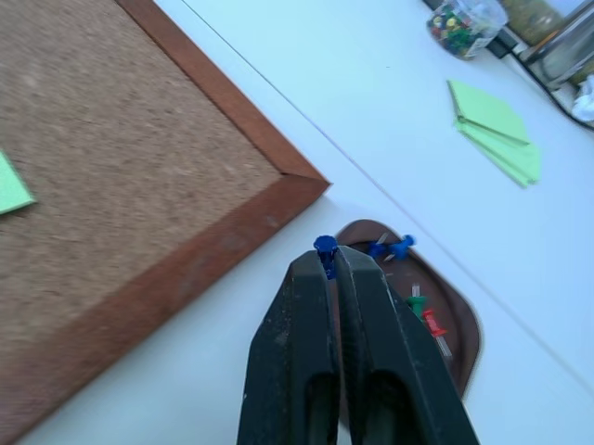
From the lens, the blue pushpin located at (x=325, y=248) is about 10.1 cm away.
Looking through the camera, the dark reddish tray located at (x=464, y=324) is about 18.6 cm away.
Looking through the camera, pixel (x=31, y=240) is about 12.7 cm away.
Going straight from the dark reddish tray located at (x=464, y=324) to the blue pushpin located at (x=325, y=248) covers 12.4 cm.
From where the picture was taken, pixel (x=482, y=58) is about 38.2 cm away.
Between pixel (x=307, y=285) and pixel (x=114, y=83), the one lying at greater depth is pixel (x=114, y=83).
Pixel (x=460, y=120) is at a depth of 30.4 cm.
Of pixel (x=104, y=324) and pixel (x=339, y=161), the one nearer the lens is pixel (x=104, y=324).
